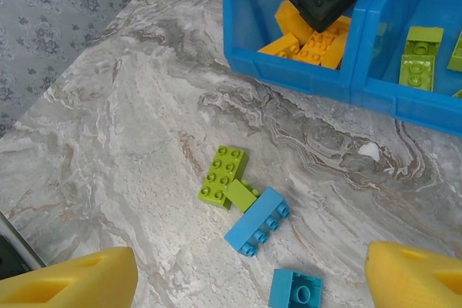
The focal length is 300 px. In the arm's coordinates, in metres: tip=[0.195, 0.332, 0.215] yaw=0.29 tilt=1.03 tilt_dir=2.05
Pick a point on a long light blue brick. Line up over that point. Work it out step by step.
Long light blue brick: at (257, 223)
Where the gripper would land: (319, 301)
Offset right in the image ≈ -0.043 m
Offset up in the image ≈ 0.063 m
Image right, in the arm's axes = (cos(yaw), sin(yaw)) = (cos(0.29), sin(0.29)) = (0.958, 0.286)
Image up, in the arm's axes = (-sin(yaw), cos(yaw)) = (-0.286, 0.958)
Move = offset right · image right + offset up · image up = -0.043 · (0.958, 0.286) + 0.063 · (-0.286, 0.958) = (-0.059, 0.048) m
Target = tip + move = (0.195, 0.332) + (-0.059, 0.048) = (0.136, 0.380) m
Distance to move = √((-0.059)² + 0.048²) = 0.076 m
Already lined up (within 0.02 m)? 0.076 ≥ 0.02, so no
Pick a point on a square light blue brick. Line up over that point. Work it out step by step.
Square light blue brick: at (296, 292)
Where the gripper would land: (319, 301)
Offset right in the image ≈ -0.016 m
Offset up in the image ≈ 0.006 m
Image right, in the arm's axes = (cos(yaw), sin(yaw)) = (cos(0.29), sin(0.29)) = (0.958, 0.286)
Image up, in the arm's axes = (-sin(yaw), cos(yaw)) = (-0.286, 0.958)
Move = offset right · image right + offset up · image up = -0.016 · (0.958, 0.286) + 0.006 · (-0.286, 0.958) = (-0.017, 0.001) m
Target = tip + move = (0.195, 0.332) + (-0.017, 0.001) = (0.178, 0.333) m
Distance to move = √((-0.017)² + 0.001²) = 0.017 m
Already lined up (within 0.02 m)? 0.017 < 0.02, so yes
